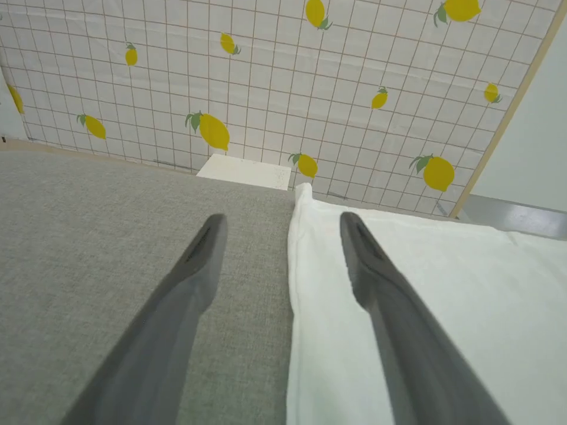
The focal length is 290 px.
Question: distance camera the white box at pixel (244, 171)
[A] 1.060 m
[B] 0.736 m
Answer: [B]

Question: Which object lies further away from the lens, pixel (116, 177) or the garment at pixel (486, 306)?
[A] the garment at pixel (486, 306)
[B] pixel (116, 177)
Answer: [B]

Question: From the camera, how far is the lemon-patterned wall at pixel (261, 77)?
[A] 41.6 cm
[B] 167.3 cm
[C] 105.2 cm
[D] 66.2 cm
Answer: [D]

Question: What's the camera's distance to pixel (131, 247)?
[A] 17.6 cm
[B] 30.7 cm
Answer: [A]

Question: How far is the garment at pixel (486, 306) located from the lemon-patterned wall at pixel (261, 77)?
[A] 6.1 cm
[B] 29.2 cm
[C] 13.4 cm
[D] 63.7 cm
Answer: [D]

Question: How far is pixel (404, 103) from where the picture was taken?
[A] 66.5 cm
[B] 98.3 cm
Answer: [A]

